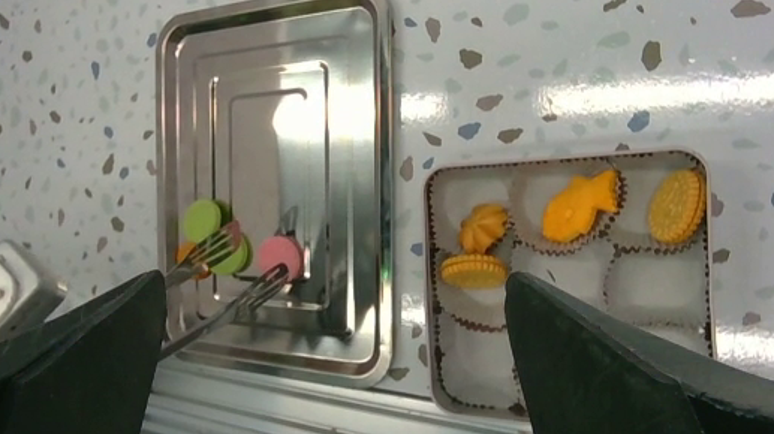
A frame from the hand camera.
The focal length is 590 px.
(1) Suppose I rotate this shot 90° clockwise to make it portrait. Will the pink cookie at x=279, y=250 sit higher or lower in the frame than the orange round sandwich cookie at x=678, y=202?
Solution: Higher
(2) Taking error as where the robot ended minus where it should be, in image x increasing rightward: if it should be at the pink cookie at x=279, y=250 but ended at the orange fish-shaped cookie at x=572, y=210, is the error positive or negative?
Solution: Positive
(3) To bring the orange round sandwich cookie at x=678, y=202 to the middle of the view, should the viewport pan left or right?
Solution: Right
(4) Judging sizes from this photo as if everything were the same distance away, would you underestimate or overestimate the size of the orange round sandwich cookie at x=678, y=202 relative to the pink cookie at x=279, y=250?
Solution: Overestimate
